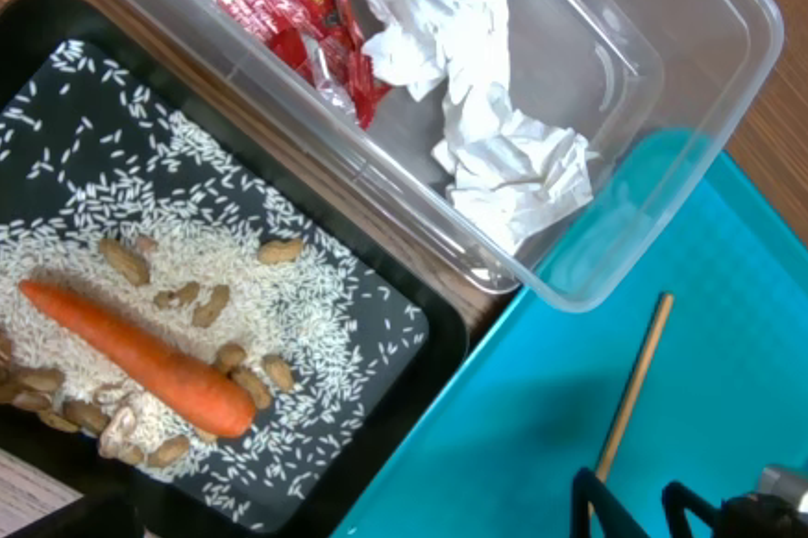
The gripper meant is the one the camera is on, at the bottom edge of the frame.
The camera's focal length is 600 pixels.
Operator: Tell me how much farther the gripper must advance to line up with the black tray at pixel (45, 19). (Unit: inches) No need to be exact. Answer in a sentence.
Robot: Moving straight along its axis, the tool tip reaches the level of the black tray at pixel (45, 19) after 10in.
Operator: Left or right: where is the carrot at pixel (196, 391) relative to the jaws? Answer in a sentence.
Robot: To grasp the carrot at pixel (196, 391), the jaws have to slide left.
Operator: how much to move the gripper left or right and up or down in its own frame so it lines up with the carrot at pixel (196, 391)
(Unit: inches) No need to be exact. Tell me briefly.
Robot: It's 5in left and 4in down in the gripper's frame.
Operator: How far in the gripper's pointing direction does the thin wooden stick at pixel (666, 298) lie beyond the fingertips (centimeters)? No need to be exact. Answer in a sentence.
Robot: Measured along the approach axis, the fingertips are short of the thin wooden stick at pixel (666, 298) by 30cm.
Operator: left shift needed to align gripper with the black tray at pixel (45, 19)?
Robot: yes
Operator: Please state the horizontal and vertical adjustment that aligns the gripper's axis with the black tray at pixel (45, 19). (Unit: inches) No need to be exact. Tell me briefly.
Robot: You'd move 7in left and 3in up.
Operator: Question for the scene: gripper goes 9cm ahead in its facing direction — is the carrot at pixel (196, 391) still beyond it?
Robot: yes
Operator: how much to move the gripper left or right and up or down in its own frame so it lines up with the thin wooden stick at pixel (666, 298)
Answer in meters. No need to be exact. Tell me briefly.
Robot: The gripper should go 0.16m right and 0.10m down.
